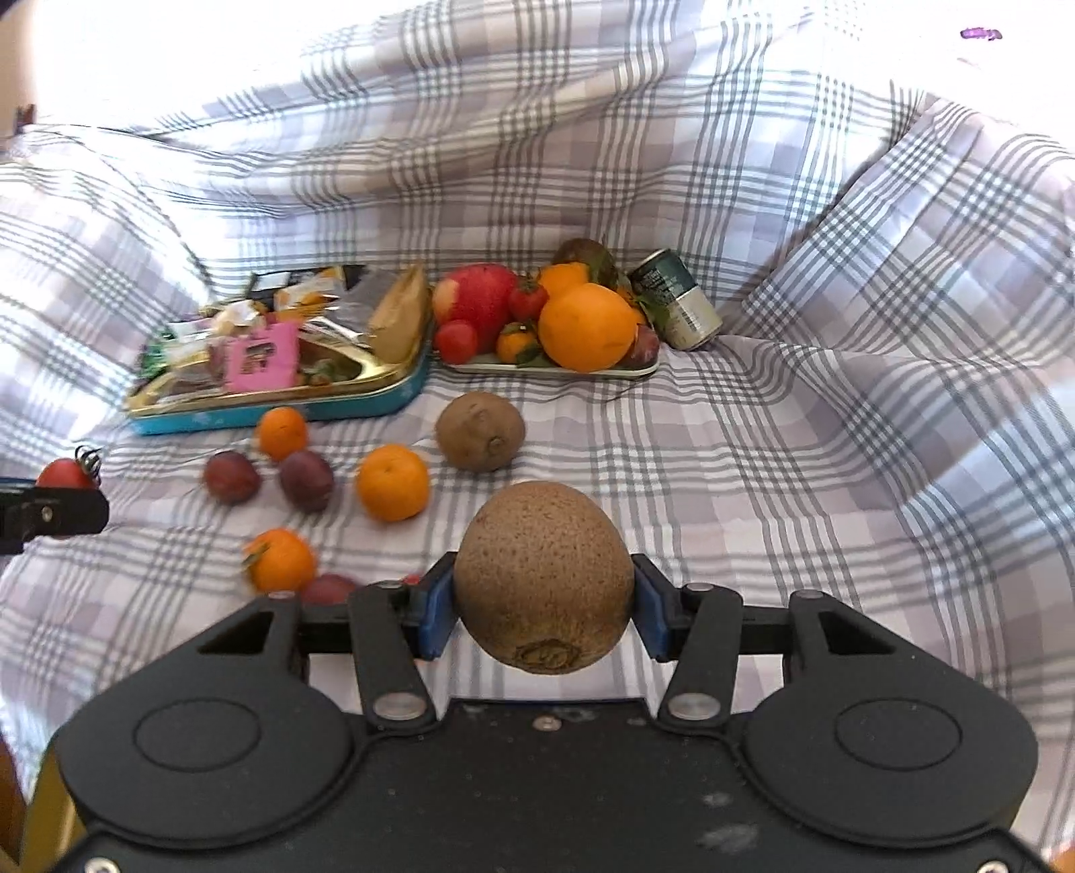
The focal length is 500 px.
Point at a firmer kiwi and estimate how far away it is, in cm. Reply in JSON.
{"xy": [543, 575], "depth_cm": 10.8}
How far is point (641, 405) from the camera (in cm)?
36.5
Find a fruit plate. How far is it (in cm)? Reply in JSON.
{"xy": [471, 366], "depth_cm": 39.0}
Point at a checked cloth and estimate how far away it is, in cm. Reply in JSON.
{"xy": [773, 471], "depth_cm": 31.2}
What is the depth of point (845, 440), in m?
0.304
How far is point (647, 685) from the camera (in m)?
0.203
